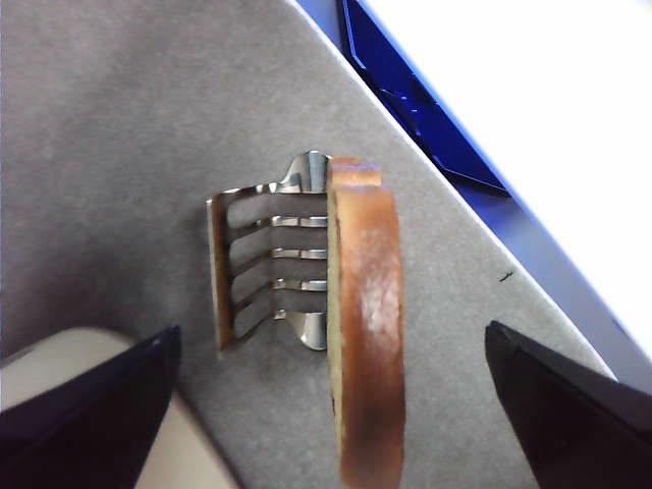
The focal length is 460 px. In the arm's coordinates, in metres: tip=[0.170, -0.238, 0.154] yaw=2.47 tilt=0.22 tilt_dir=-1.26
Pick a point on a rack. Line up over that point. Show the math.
Rack: pixel (260, 255)
Spot straight below the gripper: (337, 356)
Error right in the picture ~ -0.071 m
Error up in the picture ~ -0.010 m (as if seen from straight overhead; perspective puts the point's pixel above the landing spot)
Picture right, in the arm's axes = (cos(yaw), sin(yaw)) = (cos(2.47), sin(2.47)) = (-0.783, 0.622)
Picture up, in the arm's axes = (-sin(yaw), cos(yaw)) = (-0.622, -0.783)
Move = error right * picture right + error up * picture up = -0.071 * (-0.783, 0.622) + (-0.010) * (-0.622, -0.783) = (0.062, -0.036) m
Target = tip + move = (0.170, -0.238) + (0.062, -0.036) = (0.232, -0.274) m
Length of the move = sqrt(0.062**2 + (-0.036)**2) = 0.072 m
Lined up before the move (within 0.02 m)? 0.072 >= 0.02, so no
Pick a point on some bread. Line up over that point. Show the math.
Bread: pixel (368, 306)
Spot straight below the gripper: (337, 356)
Error right in the picture ~ 0.008 m
Error up in the picture ~ 0.015 m
Picture right, in the arm's axes = (cos(yaw), sin(yaw)) = (cos(2.47), sin(2.47)) = (-0.783, 0.622)
Picture up, in the arm's axes = (-sin(yaw), cos(yaw)) = (-0.622, -0.783)
Move = error right * picture right + error up * picture up = 0.008 * (-0.783, 0.622) + 0.015 * (-0.622, -0.783) = (-0.016, -0.007) m
Target = tip + move = (0.170, -0.238) + (-0.016, -0.007) = (0.154, -0.245) m
Length of the move = sqrt((-0.016)**2 + (-0.007)**2) = 0.017 m
Lined up before the move (within 0.02 m)? 0.017 < 0.02, so yes
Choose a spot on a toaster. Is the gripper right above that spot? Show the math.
Toaster: pixel (61, 357)
Spot straight below the gripper: (337, 356)
Error right in the picture ~ -0.159 m
Error up in the picture ~ -0.054 m
Picture right, in the arm's axes = (cos(yaw), sin(yaw)) = (cos(2.47), sin(2.47)) = (-0.783, 0.622)
Picture up, in the arm's axes = (-sin(yaw), cos(yaw)) = (-0.622, -0.783)
Move = error right * picture right + error up * picture up = -0.159 * (-0.783, 0.622) + (-0.054) * (-0.622, -0.783) = (0.158, -0.057) m
Target = tip + move = (0.170, -0.238) + (0.158, -0.057) = (0.328, -0.295) m
Length of the move = sqrt(0.158**2 + (-0.057)**2) = 0.168 m
Lined up (within 0.02 m)? 0.168 >= 0.02, so no
